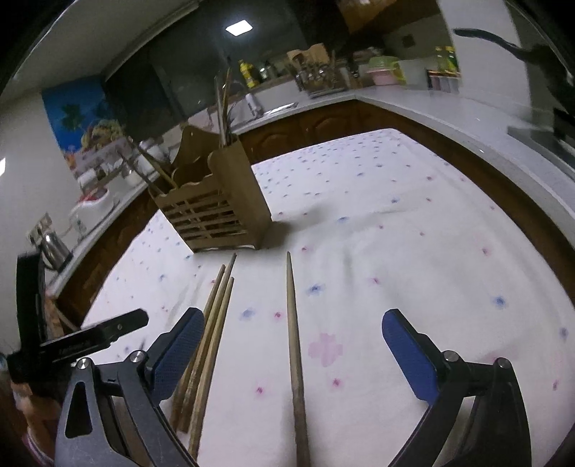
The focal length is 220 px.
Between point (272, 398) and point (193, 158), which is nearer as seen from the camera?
point (272, 398)

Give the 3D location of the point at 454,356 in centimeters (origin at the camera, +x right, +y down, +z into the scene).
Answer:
(6.4, 4.3, 6.1)

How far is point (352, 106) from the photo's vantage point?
1032 mm

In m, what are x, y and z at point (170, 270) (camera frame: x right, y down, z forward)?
(-0.207, 0.041, 0.334)

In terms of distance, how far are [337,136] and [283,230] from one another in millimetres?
1094

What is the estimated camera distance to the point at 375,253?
213 mm

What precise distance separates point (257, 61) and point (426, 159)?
1.79m

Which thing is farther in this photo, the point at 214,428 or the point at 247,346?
the point at 247,346

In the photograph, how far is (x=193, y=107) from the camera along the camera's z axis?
163.5 cm

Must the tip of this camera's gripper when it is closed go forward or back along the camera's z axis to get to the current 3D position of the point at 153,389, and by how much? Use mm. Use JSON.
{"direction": "back", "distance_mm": 74}

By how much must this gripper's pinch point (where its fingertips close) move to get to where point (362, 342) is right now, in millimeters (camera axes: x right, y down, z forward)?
(53, 37, 24)

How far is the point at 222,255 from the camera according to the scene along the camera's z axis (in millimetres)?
309

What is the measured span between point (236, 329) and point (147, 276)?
263 millimetres

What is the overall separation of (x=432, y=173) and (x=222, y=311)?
0.35 meters

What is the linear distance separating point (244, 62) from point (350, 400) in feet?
6.75

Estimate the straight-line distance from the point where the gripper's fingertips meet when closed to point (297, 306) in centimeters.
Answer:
7.6

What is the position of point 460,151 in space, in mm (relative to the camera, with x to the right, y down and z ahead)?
(306, -173, 288)

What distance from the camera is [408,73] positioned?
672 millimetres

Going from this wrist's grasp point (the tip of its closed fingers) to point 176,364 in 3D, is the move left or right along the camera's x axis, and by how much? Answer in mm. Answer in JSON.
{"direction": "left", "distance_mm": 51}

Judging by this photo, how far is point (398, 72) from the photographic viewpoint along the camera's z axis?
0.72 m

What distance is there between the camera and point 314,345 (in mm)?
167

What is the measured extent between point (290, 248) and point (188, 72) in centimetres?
219.0

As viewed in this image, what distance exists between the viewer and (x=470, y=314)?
12.7cm

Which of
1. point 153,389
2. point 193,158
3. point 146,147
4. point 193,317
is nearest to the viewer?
point 153,389

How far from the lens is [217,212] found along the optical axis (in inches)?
10.45

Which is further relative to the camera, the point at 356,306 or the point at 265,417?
the point at 356,306

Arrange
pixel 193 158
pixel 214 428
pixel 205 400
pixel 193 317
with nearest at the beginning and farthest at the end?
pixel 193 317
pixel 214 428
pixel 205 400
pixel 193 158
